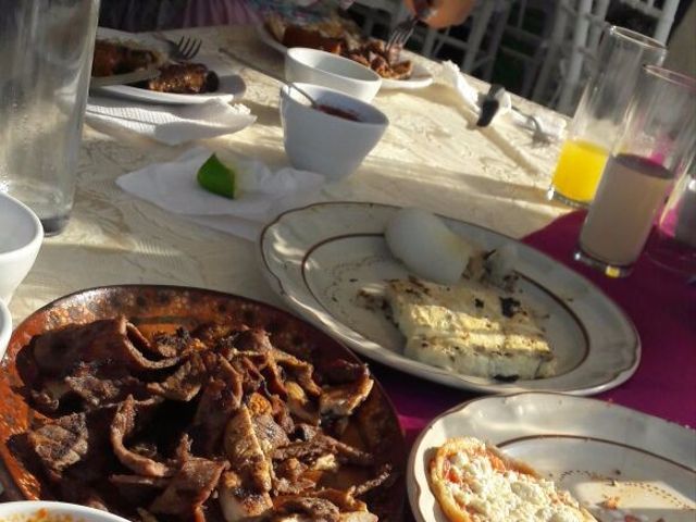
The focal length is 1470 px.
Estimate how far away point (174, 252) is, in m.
0.96
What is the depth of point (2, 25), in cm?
84.7
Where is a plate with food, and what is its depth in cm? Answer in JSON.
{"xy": [448, 300], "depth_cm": 97.8}
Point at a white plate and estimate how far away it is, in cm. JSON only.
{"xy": [363, 261], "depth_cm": 103.8}
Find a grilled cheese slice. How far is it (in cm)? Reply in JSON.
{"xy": [469, 330], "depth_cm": 94.4}
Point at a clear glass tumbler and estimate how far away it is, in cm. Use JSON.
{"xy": [600, 113], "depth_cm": 131.7}
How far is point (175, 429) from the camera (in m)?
0.75
